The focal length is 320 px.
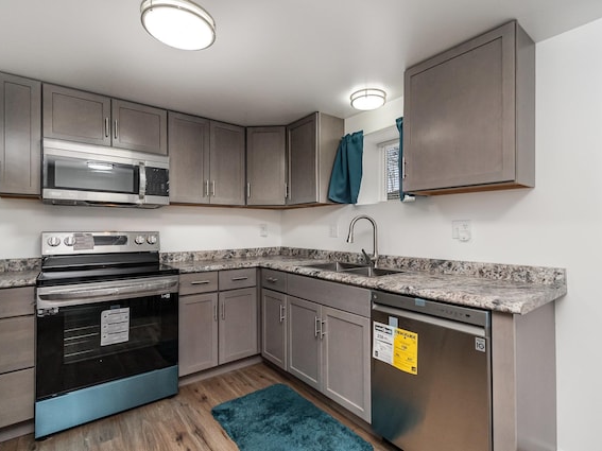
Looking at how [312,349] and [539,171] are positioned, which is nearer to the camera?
[539,171]

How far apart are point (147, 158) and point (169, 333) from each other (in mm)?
1361

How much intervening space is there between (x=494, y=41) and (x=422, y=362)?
5.44 ft

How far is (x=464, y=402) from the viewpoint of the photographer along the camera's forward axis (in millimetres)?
1364

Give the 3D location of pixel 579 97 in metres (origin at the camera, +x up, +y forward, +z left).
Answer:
(0.65, 1.52, -1.40)

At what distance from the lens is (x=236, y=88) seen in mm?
2328

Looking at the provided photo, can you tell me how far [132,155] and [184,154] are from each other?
0.43 meters

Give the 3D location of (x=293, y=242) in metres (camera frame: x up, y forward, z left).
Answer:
(-0.19, 3.49, 0.08)

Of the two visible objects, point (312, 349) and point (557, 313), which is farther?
point (312, 349)

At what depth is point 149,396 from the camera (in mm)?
2257

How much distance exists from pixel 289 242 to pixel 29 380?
2.31 m

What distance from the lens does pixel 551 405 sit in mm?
1545

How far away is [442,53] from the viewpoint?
179 cm

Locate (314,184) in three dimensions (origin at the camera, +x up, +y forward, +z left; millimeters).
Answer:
(363, 2767, -125)

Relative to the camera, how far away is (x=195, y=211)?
124 inches

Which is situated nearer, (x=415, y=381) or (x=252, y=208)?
(x=415, y=381)

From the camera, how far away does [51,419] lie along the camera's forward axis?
6.38 ft

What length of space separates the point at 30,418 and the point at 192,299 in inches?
43.5

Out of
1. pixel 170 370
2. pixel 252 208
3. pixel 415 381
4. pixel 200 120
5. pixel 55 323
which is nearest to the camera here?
pixel 415 381

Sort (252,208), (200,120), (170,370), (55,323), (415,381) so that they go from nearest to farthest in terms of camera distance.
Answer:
(415,381) → (55,323) → (170,370) → (200,120) → (252,208)

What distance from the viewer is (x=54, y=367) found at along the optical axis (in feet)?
6.48

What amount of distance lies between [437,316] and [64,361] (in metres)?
2.20

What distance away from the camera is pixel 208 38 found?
145 centimetres
